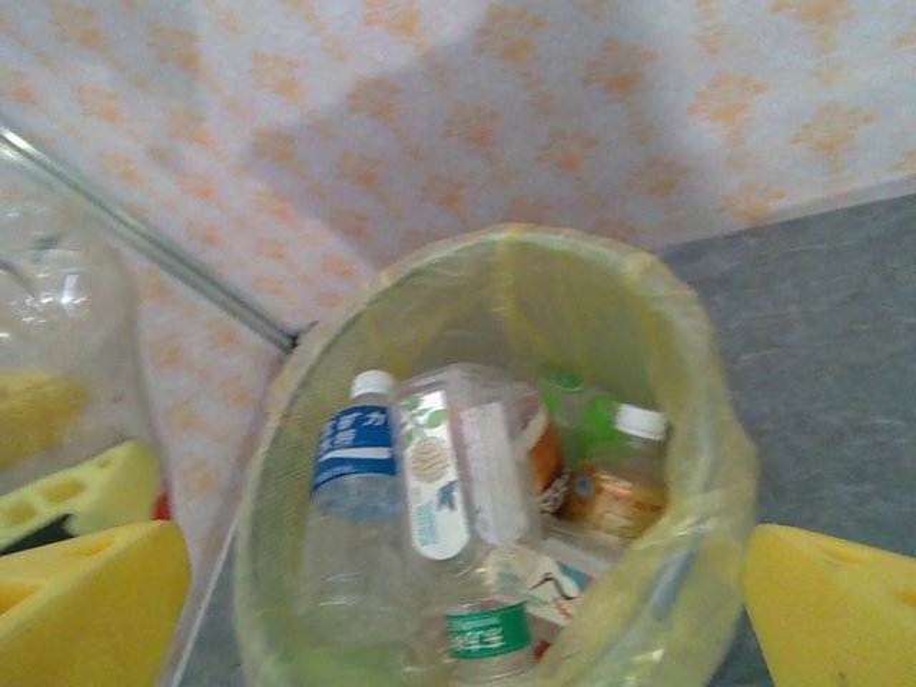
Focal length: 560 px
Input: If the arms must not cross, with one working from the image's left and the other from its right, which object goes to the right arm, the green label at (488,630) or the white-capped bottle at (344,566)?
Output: the green label
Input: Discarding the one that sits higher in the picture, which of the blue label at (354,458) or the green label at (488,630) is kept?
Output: the green label
